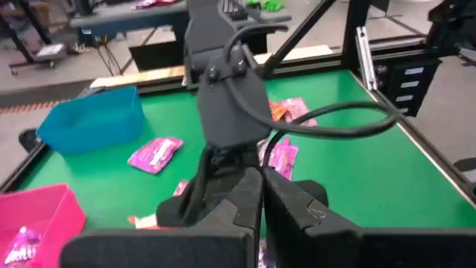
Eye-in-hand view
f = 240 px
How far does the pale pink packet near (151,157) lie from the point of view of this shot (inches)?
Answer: 17.5 in.
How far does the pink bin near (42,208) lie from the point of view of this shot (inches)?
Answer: 14.0 in.
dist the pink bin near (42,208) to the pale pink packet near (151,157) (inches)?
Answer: 6.8 in.
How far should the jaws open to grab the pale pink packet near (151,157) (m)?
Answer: 0.083 m.
